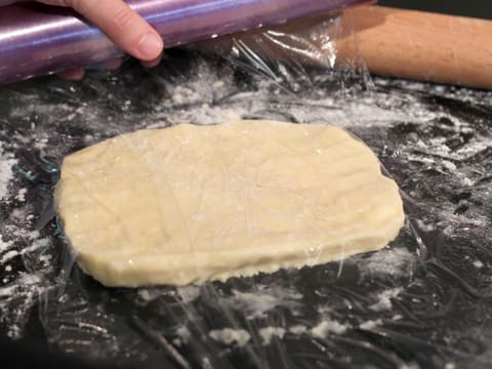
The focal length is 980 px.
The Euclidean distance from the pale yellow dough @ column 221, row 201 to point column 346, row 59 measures 8.2 inches.
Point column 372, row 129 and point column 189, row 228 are 7.3 inches apart.
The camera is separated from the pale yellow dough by 22.3 inches.
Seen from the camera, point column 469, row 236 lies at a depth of 22.9 inches.
